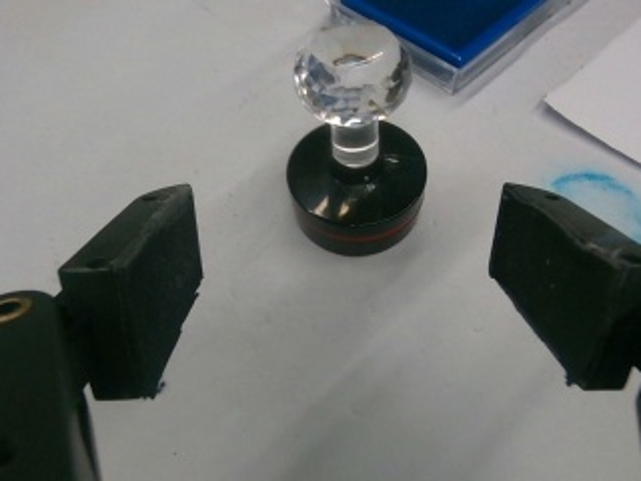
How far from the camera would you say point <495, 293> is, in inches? Around 6.2 inches.
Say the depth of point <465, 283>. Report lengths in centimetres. Roughly 16.1 centimetres from the viewpoint.
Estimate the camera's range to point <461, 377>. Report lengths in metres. About 0.145 metres.
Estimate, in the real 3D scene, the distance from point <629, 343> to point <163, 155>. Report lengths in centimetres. It's about 19.0 centimetres.
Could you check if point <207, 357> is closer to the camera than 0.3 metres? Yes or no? yes
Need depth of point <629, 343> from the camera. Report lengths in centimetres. Roughly 7.6 centimetres.
